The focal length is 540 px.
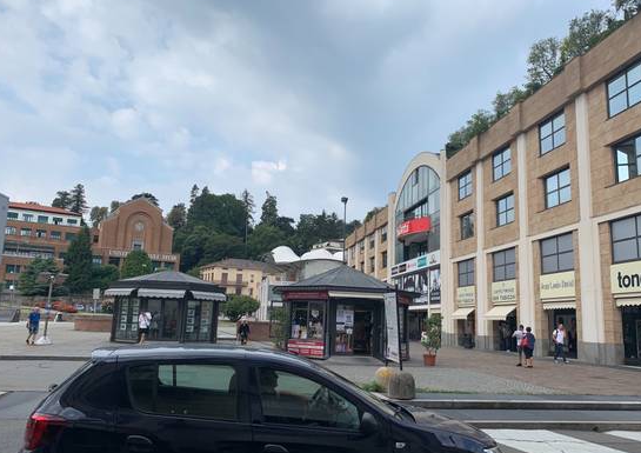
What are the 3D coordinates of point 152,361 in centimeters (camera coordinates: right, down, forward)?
(-134, 108, 428)

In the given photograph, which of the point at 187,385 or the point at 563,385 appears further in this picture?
the point at 563,385

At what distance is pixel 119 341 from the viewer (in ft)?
89.1

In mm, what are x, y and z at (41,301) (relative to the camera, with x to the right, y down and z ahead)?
(-38105, 10310, 73967)

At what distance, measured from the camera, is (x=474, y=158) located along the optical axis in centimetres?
3746

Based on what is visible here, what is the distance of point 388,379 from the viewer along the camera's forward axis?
12223 mm

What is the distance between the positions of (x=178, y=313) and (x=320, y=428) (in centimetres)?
2448

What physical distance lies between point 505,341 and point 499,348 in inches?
32.2

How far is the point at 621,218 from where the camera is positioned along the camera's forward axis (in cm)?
2335

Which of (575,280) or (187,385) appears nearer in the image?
(187,385)

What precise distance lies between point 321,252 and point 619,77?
176ft

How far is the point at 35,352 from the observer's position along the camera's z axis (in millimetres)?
21010

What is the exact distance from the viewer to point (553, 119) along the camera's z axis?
29.2 meters

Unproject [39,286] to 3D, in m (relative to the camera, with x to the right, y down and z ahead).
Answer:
(-38.85, 8.31, 74.82)

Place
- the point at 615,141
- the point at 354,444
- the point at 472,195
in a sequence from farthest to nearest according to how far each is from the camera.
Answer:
the point at 472,195 > the point at 615,141 > the point at 354,444

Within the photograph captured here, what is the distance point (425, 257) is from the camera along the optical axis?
4587 centimetres

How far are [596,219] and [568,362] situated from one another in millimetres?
6718

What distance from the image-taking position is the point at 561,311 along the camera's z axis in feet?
94.6

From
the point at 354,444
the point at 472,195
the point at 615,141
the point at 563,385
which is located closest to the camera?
the point at 354,444

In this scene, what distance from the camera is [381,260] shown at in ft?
196

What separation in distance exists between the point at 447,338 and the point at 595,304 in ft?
55.4

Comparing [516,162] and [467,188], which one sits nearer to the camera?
[516,162]

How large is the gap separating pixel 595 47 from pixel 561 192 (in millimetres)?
7187
